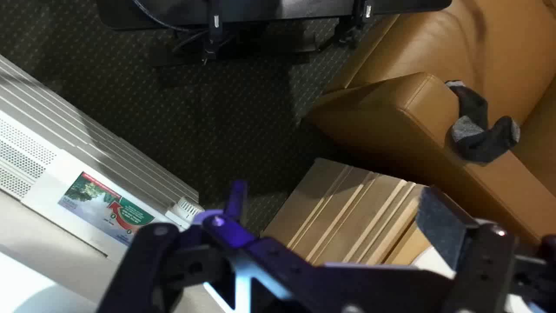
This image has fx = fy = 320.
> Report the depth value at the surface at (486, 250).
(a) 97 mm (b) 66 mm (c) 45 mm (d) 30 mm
a
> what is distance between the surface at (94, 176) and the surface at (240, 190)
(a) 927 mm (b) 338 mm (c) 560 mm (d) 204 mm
c
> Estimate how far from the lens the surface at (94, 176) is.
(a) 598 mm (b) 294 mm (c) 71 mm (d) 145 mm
a
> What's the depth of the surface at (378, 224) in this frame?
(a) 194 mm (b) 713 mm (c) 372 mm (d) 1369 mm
b
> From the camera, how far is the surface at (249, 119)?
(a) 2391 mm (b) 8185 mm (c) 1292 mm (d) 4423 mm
c
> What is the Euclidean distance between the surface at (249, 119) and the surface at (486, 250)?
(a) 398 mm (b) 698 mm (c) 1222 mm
c
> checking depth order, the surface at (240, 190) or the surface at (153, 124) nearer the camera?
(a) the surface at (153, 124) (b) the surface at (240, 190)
b
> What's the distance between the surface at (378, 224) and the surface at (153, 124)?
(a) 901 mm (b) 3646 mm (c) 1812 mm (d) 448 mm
a
